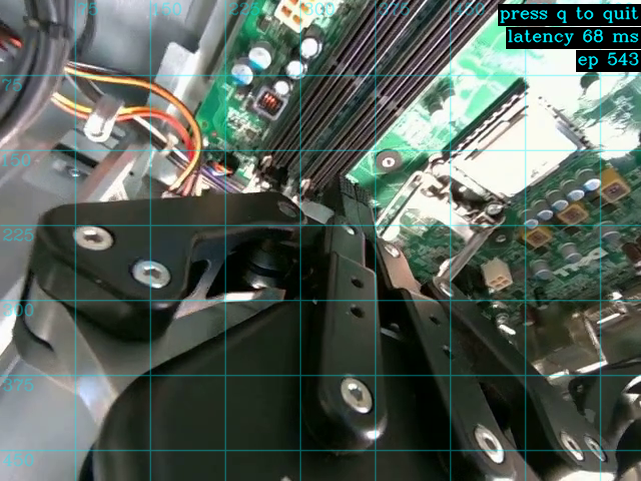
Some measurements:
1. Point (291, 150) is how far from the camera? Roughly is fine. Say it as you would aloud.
seventeen centimetres
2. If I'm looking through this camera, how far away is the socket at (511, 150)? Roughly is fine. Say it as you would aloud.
sixteen centimetres
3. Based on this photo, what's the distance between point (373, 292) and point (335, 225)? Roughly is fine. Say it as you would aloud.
three centimetres
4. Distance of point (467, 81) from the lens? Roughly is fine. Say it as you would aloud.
fifteen centimetres
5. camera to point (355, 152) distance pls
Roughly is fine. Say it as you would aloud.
seventeen centimetres
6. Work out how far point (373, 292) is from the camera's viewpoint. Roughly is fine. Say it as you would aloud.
ten centimetres
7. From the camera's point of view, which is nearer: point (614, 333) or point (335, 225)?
point (335, 225)
